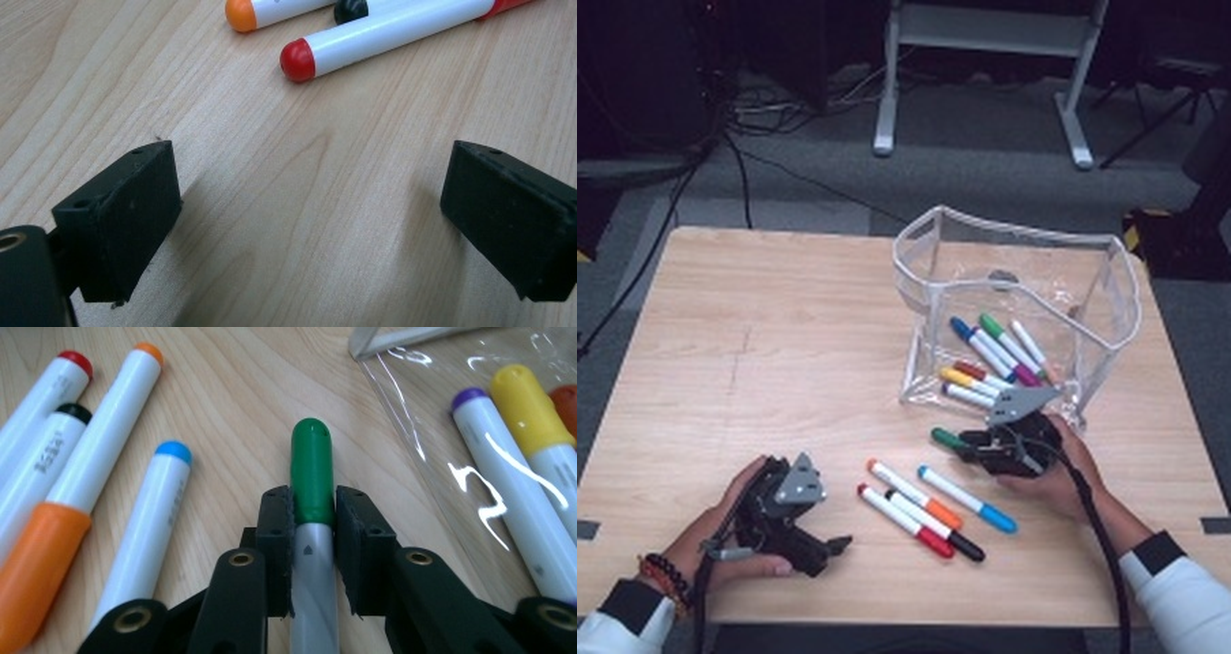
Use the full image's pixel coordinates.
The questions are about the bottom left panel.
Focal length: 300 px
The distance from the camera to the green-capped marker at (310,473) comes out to 9 cm.
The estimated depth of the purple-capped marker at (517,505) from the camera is 11 cm.
